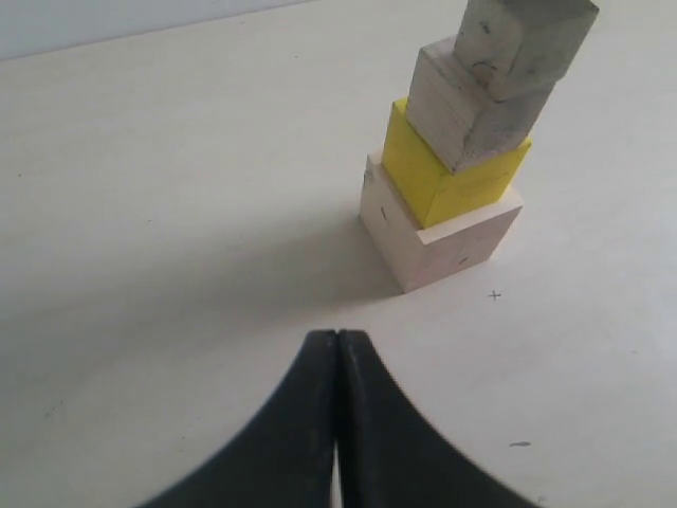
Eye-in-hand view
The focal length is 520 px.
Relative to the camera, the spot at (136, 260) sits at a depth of 40.3 cm.
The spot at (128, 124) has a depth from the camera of 47.5 cm.
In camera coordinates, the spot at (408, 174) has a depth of 32.4 cm.
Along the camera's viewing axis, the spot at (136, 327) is 37.4 cm out.
